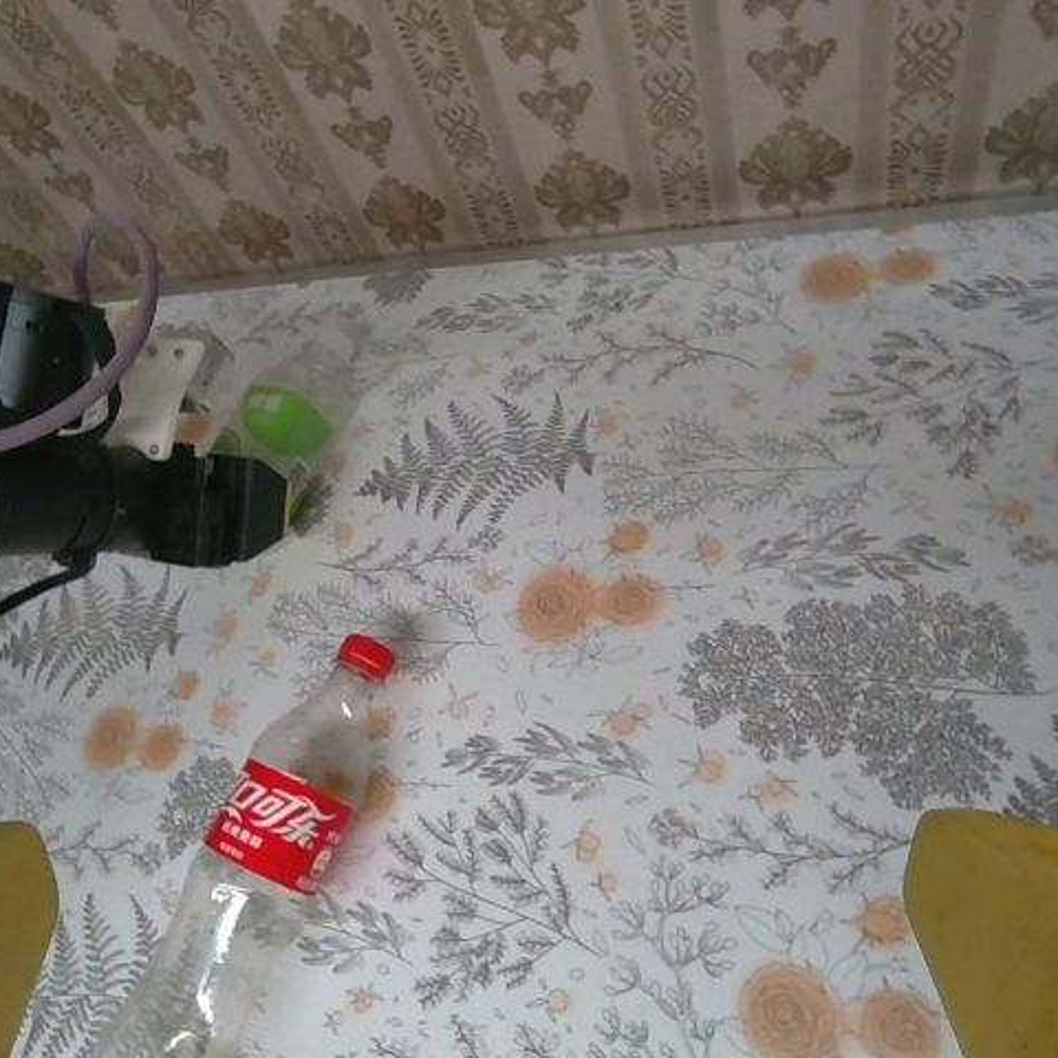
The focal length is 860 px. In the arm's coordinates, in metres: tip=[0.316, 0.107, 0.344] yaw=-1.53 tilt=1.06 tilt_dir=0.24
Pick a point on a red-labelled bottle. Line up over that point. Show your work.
Red-labelled bottle: at (278, 827)
Where the gripper would land: (740, 1025)
Gap right in the picture ≈ -0.191 m
Gap up in the picture ≈ 0.086 m
Picture right, in the arm's axes = (cos(yaw), sin(yaw)) = (cos(-1.53), sin(-1.53)) = (0.041, -0.999)
Picture up, in the arm's axes = (-sin(yaw), cos(yaw)) = (0.999, 0.041)
Move = gap right · picture right + gap up · picture up = -0.191 · (0.041, -0.999) + 0.086 · (0.999, 0.041) = (0.078, 0.194) m
New position = tip + move = (0.316, 0.107) + (0.078, 0.194) = (0.394, 0.301) m
Distance to move = √(0.078² + 0.194²) = 0.209 m
Lined up before the move (within 0.02 m)? 0.209 ≥ 0.02, so no
